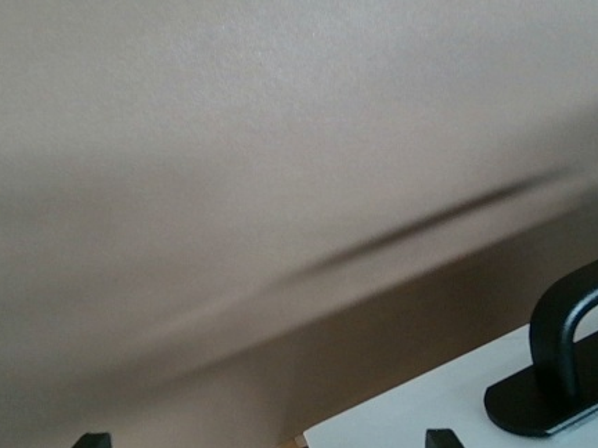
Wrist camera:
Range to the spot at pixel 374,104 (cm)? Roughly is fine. 29cm.
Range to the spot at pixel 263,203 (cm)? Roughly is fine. 29cm.
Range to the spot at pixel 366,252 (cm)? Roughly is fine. 31cm.
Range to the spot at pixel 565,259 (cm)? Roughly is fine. 35cm.
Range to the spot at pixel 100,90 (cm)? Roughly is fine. 25cm.
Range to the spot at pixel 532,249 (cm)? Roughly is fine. 34cm.
